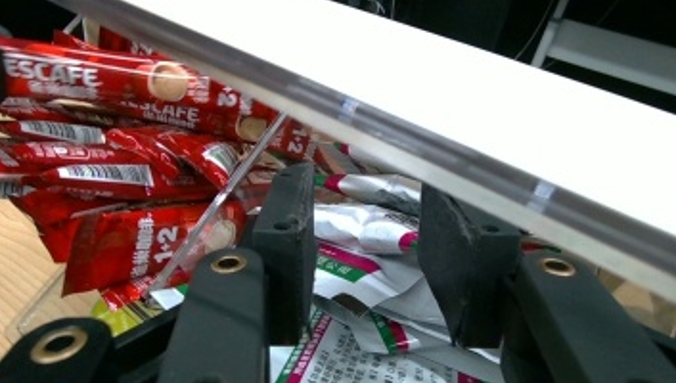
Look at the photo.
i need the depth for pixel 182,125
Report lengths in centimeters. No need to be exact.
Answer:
18 cm
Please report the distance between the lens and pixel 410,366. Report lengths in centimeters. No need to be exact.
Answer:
13 cm
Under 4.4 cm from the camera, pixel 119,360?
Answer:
nope
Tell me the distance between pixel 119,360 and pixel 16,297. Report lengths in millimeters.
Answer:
383 mm
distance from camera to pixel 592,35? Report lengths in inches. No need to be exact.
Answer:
61 in
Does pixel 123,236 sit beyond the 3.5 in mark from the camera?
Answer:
yep
